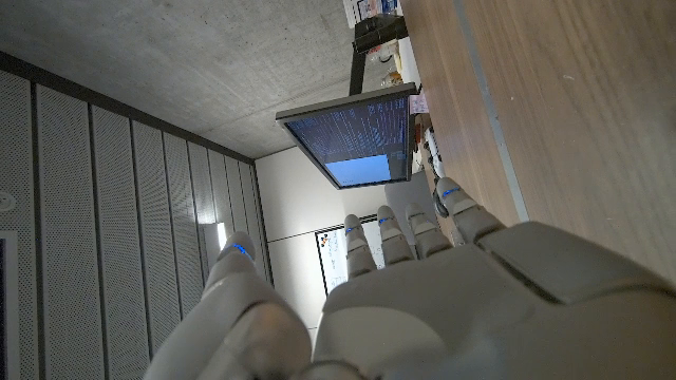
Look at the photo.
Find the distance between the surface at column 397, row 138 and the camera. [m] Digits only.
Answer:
0.76
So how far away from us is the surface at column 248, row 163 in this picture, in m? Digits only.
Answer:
2.51
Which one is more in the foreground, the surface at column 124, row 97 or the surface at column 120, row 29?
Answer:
surface at column 120, row 29
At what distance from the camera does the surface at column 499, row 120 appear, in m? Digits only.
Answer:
0.24
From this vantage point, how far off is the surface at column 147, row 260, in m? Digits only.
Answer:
1.36
